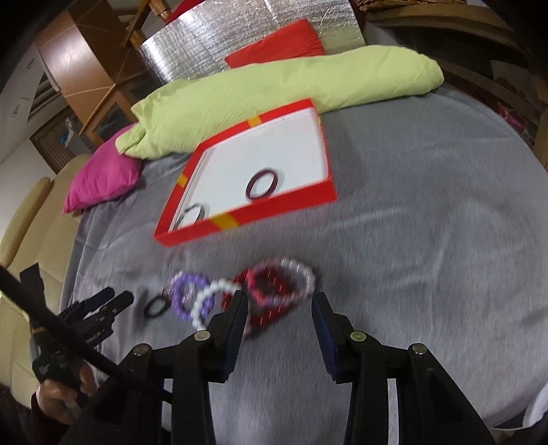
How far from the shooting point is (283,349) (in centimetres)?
15.2

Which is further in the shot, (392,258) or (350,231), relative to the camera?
(350,231)

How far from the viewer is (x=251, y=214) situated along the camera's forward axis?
230 mm

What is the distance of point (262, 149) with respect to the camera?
1.079ft

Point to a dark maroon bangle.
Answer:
(262,184)

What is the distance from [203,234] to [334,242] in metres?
0.169

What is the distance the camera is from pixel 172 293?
23.5cm

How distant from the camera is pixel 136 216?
45.0 centimetres

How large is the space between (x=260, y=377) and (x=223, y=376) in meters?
0.098

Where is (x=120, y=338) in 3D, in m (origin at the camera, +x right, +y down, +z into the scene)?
(-0.245, 0.151, 0.235)

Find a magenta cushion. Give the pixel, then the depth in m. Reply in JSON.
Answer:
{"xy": [103, 175], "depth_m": 0.505}

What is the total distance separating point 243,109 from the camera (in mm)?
373

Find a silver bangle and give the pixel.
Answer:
(194, 214)

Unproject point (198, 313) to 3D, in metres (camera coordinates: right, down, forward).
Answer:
(-0.078, 0.071, 0.188)

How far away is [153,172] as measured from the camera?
56.0 cm

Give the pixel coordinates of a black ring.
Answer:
(156,307)

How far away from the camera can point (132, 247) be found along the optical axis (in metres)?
0.360

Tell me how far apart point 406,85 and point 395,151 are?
213 millimetres

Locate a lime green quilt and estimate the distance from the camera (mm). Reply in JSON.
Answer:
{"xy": [291, 89], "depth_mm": 333}

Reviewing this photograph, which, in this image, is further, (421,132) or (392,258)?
(421,132)

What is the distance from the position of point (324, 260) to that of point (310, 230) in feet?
0.120

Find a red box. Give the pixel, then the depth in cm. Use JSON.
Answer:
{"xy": [273, 211], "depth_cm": 22.6}

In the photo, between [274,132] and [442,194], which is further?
[274,132]
